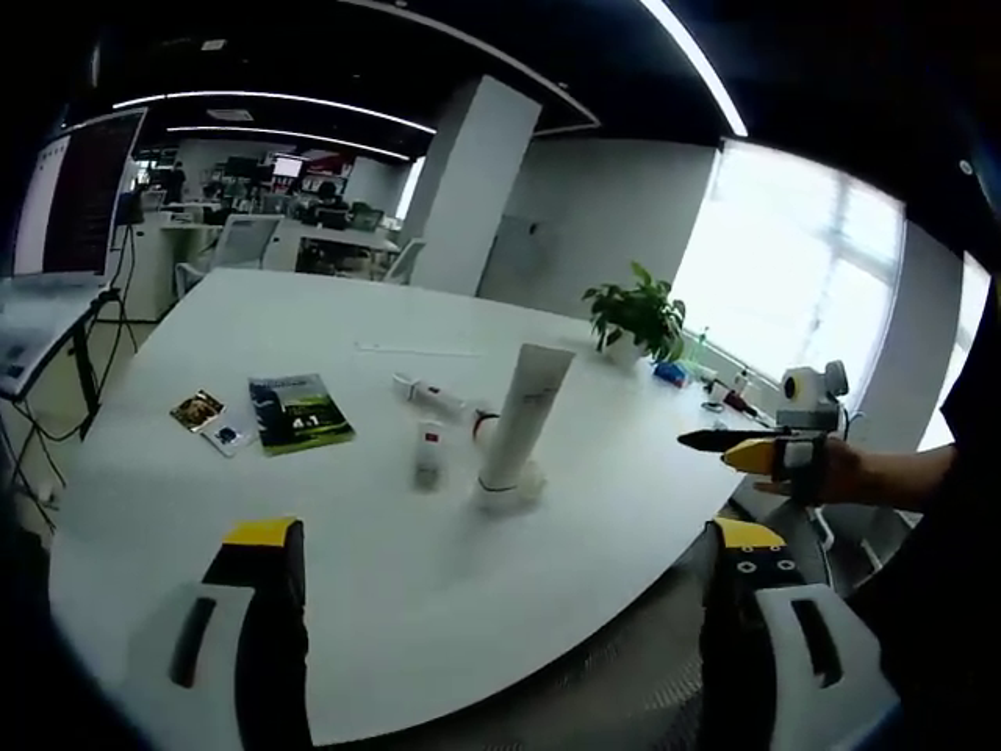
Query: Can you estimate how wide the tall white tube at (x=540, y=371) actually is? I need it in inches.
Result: 1.7in
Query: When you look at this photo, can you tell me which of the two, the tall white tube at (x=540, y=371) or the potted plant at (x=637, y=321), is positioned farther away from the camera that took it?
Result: The potted plant
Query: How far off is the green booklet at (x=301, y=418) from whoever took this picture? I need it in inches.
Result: 13.9in
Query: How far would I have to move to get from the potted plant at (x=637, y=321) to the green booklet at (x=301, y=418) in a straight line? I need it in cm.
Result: 100.0cm
